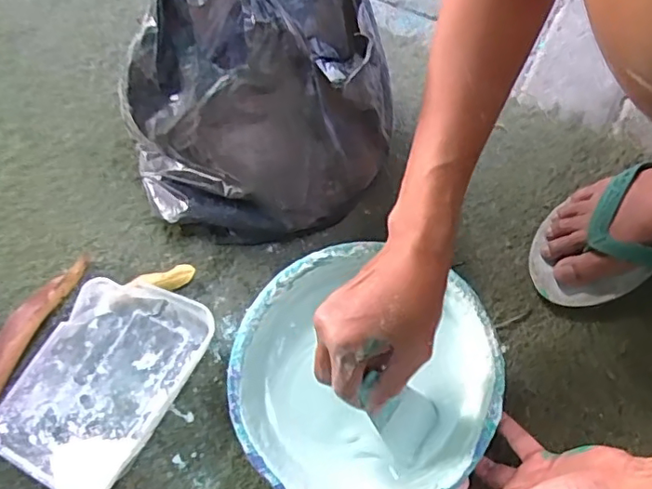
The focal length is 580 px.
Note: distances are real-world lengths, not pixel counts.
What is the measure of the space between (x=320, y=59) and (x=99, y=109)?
0.245 meters

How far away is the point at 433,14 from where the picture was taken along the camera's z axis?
64.9cm

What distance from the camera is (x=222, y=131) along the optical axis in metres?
0.454

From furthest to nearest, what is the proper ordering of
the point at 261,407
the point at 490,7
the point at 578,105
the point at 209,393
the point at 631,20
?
the point at 578,105 > the point at 209,393 > the point at 261,407 > the point at 490,7 > the point at 631,20

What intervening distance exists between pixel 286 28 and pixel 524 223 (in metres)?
0.284

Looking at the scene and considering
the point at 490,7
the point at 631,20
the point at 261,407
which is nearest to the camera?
the point at 631,20

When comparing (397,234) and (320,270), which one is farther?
(320,270)

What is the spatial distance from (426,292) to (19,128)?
1.654ft

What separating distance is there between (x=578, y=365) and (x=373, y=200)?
23.9 cm

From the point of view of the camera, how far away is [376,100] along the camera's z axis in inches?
18.82

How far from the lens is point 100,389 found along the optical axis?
0.521m

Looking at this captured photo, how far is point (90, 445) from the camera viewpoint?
49.8 cm

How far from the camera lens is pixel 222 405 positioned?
1.658 feet

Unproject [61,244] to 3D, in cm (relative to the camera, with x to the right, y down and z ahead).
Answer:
(-24.4, 0.0, 58.5)

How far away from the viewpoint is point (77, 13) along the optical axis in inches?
27.94

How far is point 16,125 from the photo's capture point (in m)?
0.659

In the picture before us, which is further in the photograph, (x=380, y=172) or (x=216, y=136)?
(x=380, y=172)

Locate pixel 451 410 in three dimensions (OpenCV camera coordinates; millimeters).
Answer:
(99, 131, 439)

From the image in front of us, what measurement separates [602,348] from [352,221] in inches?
10.03

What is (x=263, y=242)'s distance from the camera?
1.803ft

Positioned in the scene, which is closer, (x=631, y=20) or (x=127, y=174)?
(x=631, y=20)

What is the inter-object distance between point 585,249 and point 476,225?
4.02 inches

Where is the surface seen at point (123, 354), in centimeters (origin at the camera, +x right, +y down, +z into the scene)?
(-17.2, 9.6, 52.7)
